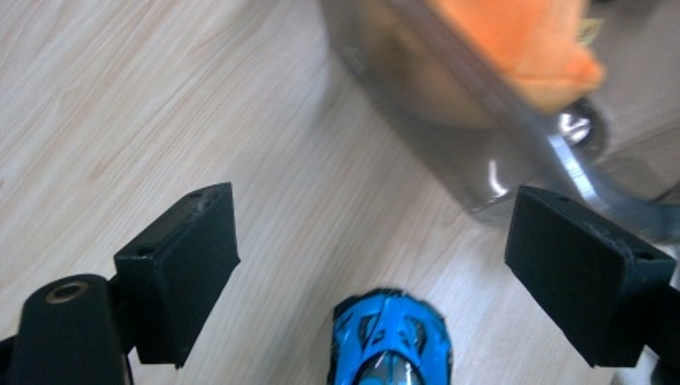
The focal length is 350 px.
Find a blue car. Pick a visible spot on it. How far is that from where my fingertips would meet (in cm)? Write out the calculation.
Where the fingertips would meet: pixel (369, 215), depth: about 11.4 cm
Blue car: pixel (390, 350), depth: about 18.4 cm
Ahead = object depth - fingertip depth = 18.4 - 11.4 = 7.0 cm
Right of the fingertips: about 1.7 cm
Down from the fingertips: about 7.6 cm
Distance = sqrt(ahead^2 + right^2 + down^2) = sqrt(7.0^2 + 1.7^2 + 7.6^2) = 10.5 cm
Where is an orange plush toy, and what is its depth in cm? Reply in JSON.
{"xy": [523, 31], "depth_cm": 15.1}
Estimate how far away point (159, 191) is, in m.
0.24
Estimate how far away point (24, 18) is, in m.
0.28
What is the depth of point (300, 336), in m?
0.21
